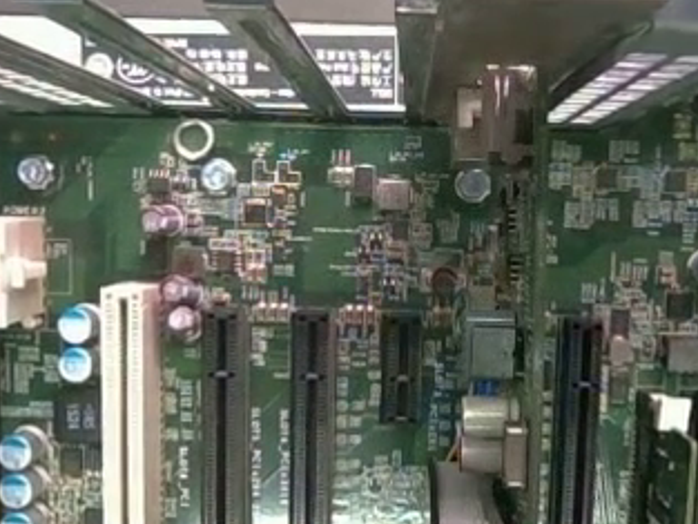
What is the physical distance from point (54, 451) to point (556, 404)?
0.118 m

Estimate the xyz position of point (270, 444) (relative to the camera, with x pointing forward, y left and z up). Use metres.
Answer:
(0.207, 0.018, -0.043)

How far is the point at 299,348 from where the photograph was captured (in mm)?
204

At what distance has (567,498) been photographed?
0.653ft

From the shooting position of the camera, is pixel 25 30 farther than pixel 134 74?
No

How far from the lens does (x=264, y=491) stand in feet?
0.680

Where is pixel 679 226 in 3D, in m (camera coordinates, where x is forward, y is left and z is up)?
(0.198, -0.076, 0.008)

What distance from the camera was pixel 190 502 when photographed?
20.8 centimetres

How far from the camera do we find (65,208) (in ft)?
0.684

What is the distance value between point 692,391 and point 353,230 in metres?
0.087

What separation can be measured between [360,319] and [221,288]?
0.033 m

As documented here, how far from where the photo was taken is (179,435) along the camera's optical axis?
20.8 cm

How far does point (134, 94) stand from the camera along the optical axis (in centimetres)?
17.9

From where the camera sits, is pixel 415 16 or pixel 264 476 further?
pixel 264 476

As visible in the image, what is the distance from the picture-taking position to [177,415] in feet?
0.682

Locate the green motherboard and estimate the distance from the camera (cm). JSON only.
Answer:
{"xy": [322, 237], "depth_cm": 20.5}

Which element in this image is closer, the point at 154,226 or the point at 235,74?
the point at 235,74
